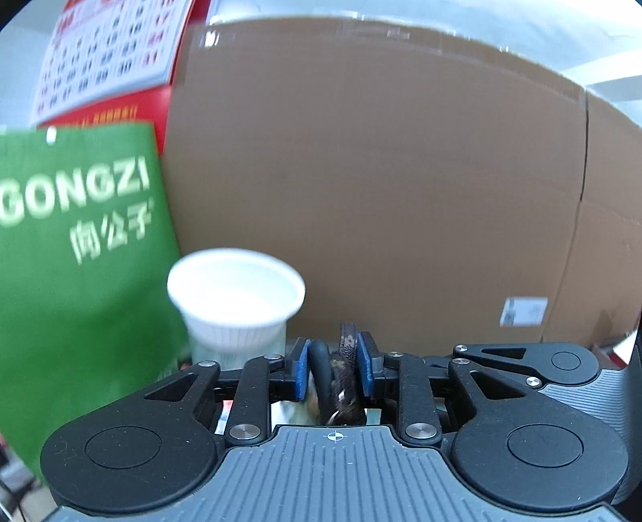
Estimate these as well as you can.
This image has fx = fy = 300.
the white paper label depth (from camera): 353 mm.
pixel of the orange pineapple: Not in this picture.
big brown cardboard box in view: Yes.
pixel of the white ribbed cup: (237, 299)
